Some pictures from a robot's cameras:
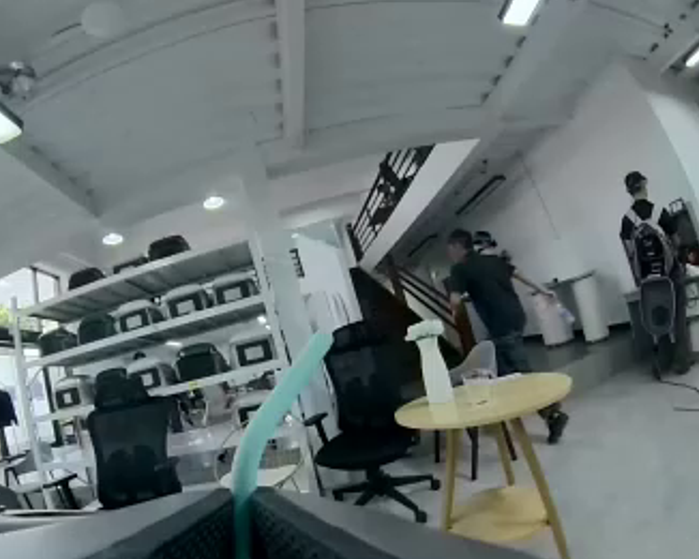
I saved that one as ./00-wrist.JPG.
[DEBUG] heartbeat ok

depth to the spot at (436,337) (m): 1.24
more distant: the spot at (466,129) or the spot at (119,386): spot at (466,129)
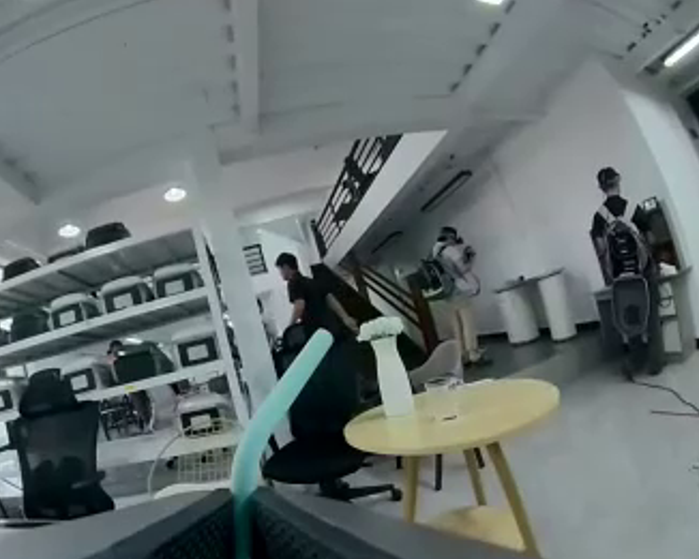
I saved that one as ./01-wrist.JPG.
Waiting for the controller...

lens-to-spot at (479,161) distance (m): 4.78
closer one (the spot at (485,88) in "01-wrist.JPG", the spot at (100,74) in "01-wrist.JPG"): spot at (100,74) in "01-wrist.JPG"
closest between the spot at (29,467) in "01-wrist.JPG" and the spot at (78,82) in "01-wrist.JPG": spot at (29,467) in "01-wrist.JPG"
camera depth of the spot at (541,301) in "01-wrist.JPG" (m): 4.17
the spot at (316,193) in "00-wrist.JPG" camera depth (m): 9.09
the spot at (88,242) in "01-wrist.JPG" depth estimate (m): 1.67
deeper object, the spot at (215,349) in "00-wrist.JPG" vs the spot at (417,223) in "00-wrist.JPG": spot at (417,223) in "00-wrist.JPG"
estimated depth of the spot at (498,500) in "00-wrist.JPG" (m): 1.13
